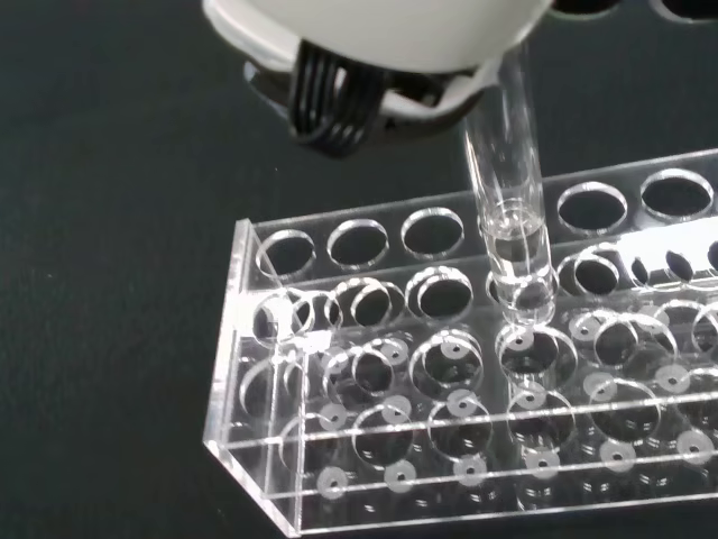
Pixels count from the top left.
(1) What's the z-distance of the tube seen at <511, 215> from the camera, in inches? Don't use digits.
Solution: seven inches
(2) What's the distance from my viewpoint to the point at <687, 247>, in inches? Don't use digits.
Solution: eight inches
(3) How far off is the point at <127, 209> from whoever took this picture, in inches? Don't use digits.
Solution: fourteen inches
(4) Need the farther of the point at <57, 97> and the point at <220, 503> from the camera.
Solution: the point at <57, 97>
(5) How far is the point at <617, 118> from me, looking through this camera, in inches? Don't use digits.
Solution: thirteen inches
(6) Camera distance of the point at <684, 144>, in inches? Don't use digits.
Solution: twelve inches
